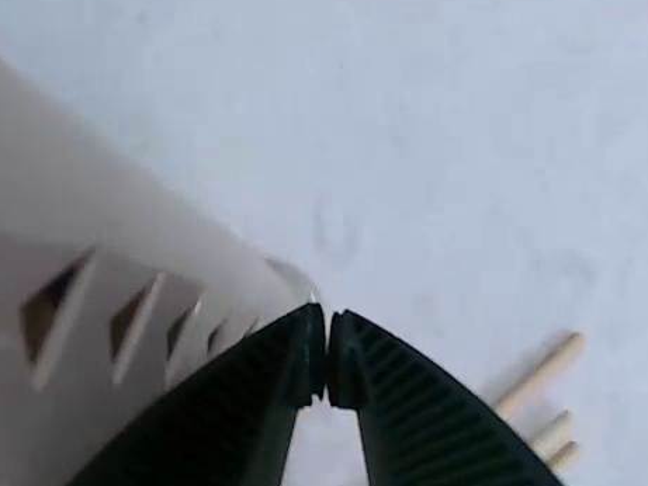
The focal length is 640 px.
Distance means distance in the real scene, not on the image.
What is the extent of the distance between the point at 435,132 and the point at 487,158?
0.057ft

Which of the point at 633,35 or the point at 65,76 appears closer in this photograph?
the point at 633,35

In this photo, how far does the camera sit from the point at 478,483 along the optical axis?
3.40 inches

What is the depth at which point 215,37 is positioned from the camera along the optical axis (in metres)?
0.21

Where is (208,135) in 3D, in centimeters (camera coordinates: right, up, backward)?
(-3.7, 3.5, -20.6)

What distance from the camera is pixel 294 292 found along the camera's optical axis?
0.630 ft

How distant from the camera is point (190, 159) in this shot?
206 millimetres

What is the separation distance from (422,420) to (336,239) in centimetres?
9.7

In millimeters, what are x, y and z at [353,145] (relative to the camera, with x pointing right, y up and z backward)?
(9, 30, -197)

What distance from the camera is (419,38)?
199 millimetres

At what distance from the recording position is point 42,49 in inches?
8.80

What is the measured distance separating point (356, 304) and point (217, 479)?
104 millimetres

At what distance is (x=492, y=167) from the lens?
187 millimetres

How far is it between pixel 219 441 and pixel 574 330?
0.12m

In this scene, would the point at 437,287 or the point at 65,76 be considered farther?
the point at 65,76

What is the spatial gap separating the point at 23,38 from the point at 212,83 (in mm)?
73

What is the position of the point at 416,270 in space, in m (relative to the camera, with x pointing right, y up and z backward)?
(0.027, -0.008, -0.186)

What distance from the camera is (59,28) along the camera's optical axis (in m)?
0.22

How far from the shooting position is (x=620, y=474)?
0.549 feet

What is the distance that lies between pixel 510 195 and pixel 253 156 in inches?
3.15
